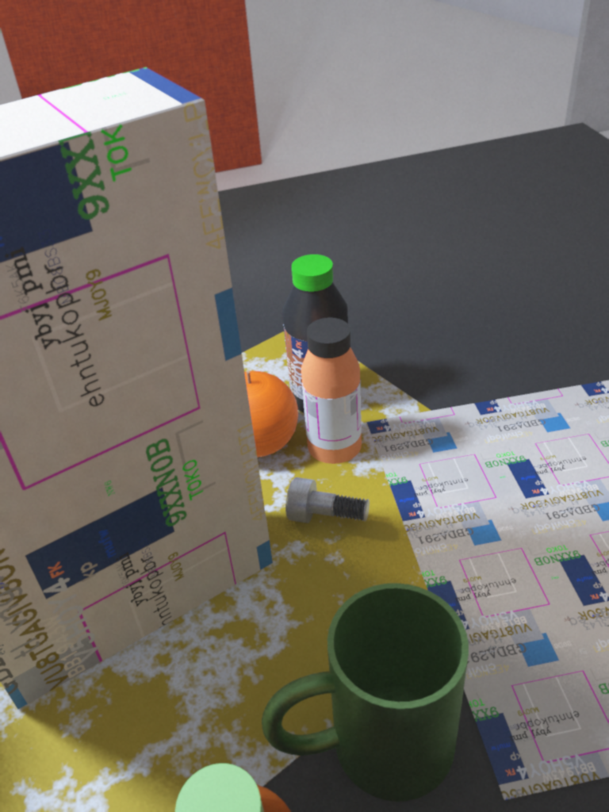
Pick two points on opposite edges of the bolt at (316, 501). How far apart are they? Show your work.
Physical size ≈ 5.6 cm
Opposite edges: (286, 497), (368, 510)
Apparent size = √((368 − 286)² + (510 − 497)²) = 83 px
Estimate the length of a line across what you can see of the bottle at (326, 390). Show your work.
Physical size ≈ 4.1 cm
Opposite edges: (303, 392), (360, 389)
Apparent size = √((360 − 303)² + (392 − 389)²) = 57 px
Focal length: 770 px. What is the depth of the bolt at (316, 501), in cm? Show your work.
Distance = focal length × physical size ÷ apparent size = 770 × 5.6 ÷ 83 = 52.0 cm
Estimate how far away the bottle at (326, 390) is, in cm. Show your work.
Distance = focal length × physical size ÷ apparent size = 770 × 4.1 ÷ 57 = 55.4 cm
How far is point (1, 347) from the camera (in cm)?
32.2
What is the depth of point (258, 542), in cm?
49.6
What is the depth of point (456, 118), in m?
2.846
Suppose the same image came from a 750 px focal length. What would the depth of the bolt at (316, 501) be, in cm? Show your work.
Distance = focal length × physical size ÷ apparent size = 750 × 5.6 ÷ 83 = 50.6 cm
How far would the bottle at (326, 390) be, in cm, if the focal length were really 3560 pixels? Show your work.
Distance = focal length × physical size ÷ apparent size = 3560 × 4.1 ÷ 57 = 256.1 cm
